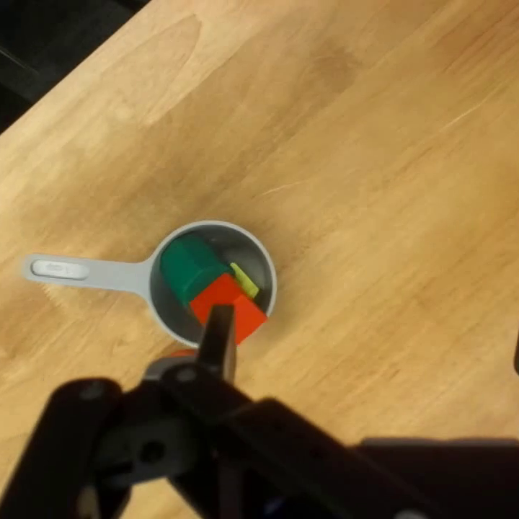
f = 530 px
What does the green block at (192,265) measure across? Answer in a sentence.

It's about 1.4in across.

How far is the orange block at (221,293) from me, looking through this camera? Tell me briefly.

Depth: 12.8in.

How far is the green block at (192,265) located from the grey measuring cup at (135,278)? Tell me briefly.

Close to 1.7in.

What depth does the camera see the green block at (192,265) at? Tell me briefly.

About 13.2in.

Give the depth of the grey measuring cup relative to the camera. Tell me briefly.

Maybe 13.7in.

